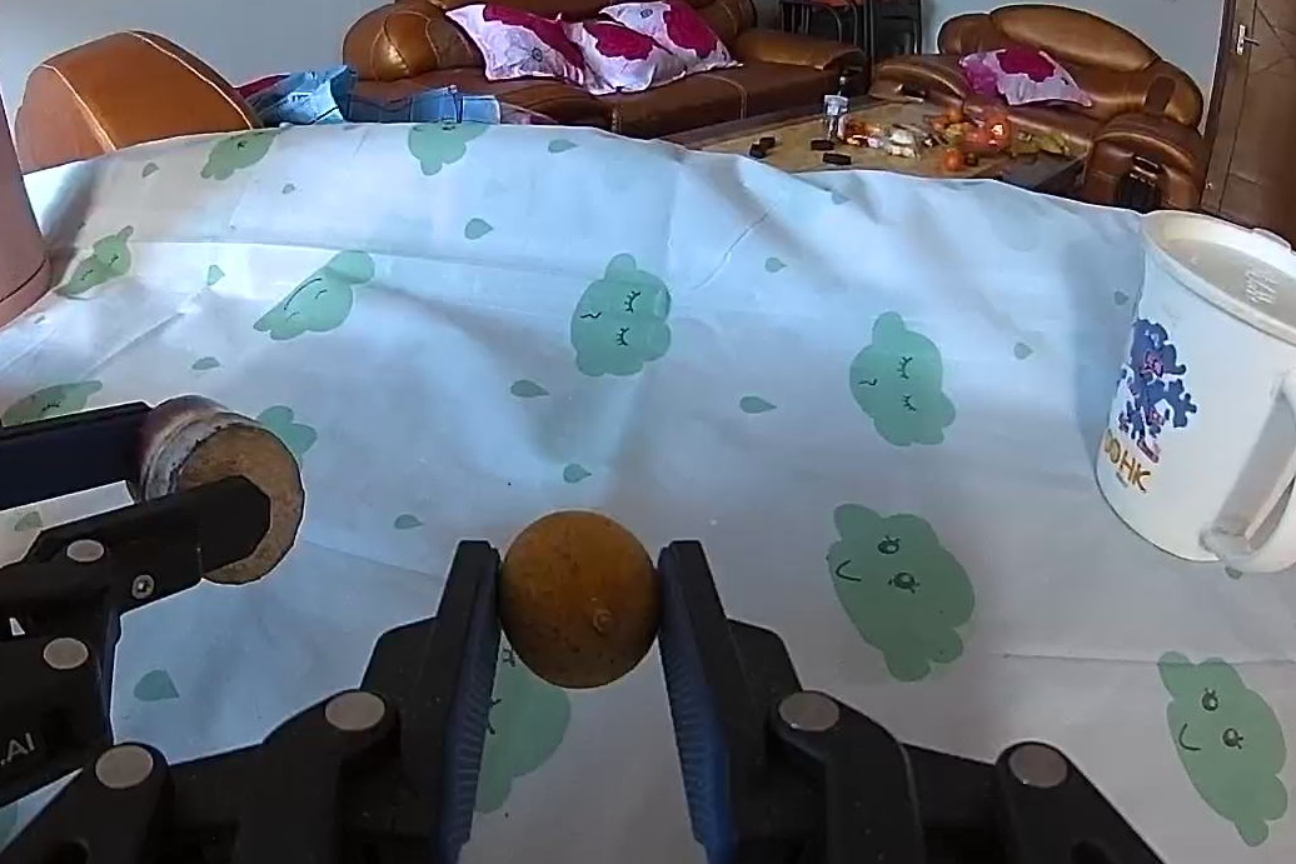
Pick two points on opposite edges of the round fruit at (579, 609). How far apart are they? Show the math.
Actual span ≈ 2.7 cm
Edges: (579, 510), (579, 689)
Span in pixels = 689 - 510 = 179 px
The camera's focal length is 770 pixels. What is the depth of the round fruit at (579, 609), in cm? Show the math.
Distance from the camera = focal length * actual span / span in pixels = 770 * 2.7 / 179 = 11.6 cm
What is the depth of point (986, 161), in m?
1.668
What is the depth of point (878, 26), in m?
3.387
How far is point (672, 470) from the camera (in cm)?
24.9
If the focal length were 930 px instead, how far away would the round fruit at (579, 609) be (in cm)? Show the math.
Distance from the camera = focal length * actual span / span in pixels = 930 * 2.7 / 179 = 14.0 cm
